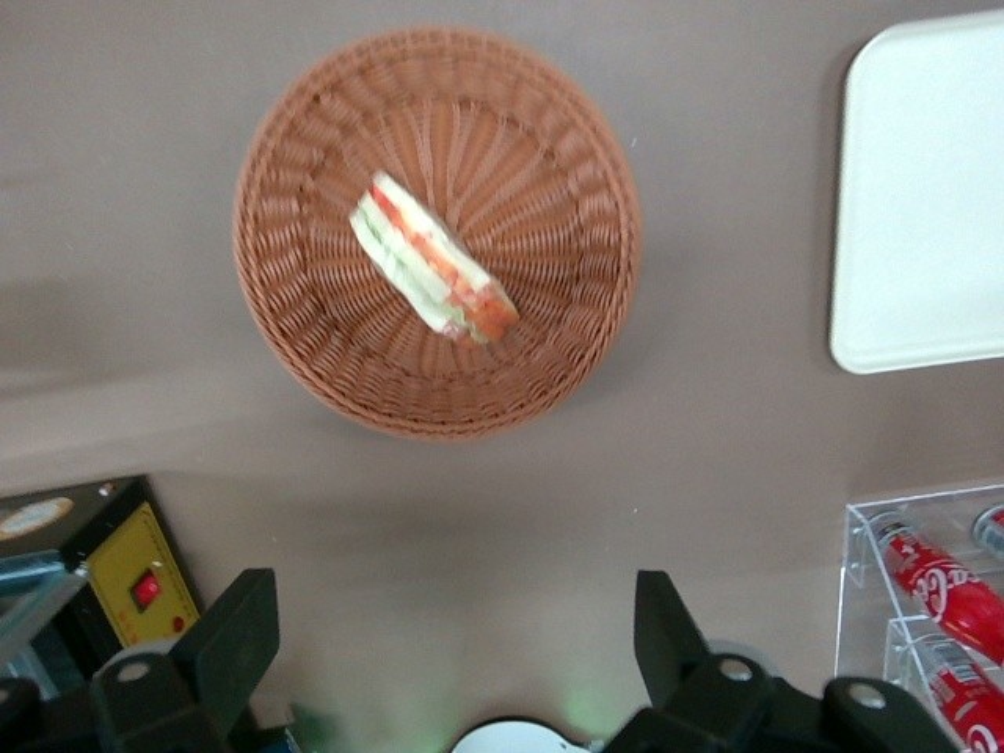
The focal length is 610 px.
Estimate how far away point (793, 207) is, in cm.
48.5
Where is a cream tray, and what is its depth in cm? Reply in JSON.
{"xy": [927, 204], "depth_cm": 48.3}
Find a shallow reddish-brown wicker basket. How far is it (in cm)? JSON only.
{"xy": [283, 314], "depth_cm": 46.3}
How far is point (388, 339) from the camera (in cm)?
50.4
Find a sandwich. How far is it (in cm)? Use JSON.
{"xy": [432, 261], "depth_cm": 39.6}
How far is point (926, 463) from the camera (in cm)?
56.8
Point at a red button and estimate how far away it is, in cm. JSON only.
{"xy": [148, 590], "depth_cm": 53.2}
